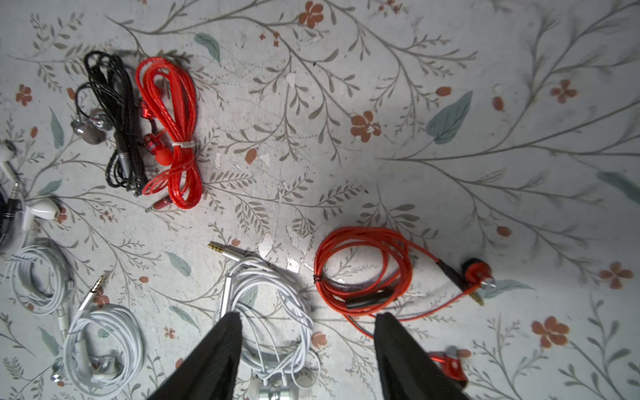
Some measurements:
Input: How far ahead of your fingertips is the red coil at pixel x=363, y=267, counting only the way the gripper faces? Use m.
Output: 0.055
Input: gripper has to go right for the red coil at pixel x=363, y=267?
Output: yes
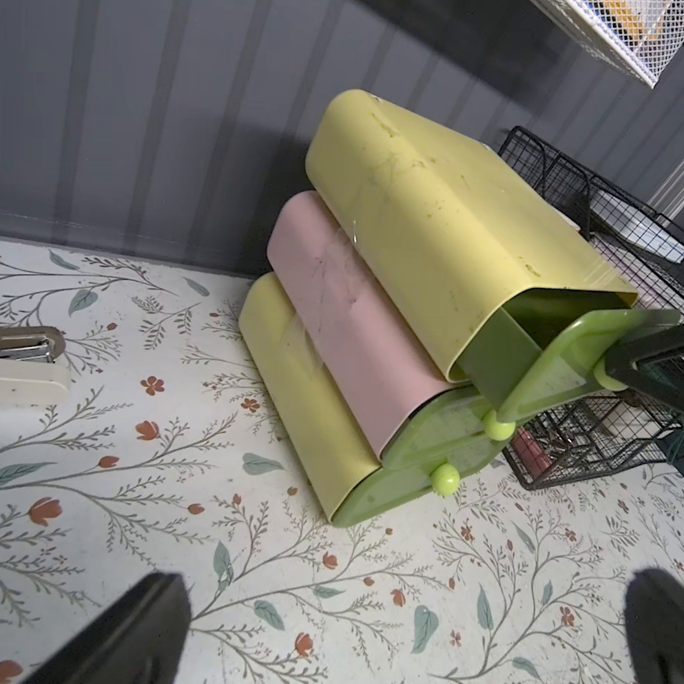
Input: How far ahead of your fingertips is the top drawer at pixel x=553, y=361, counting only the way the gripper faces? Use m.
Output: 0.136
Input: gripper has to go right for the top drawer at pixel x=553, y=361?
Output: yes
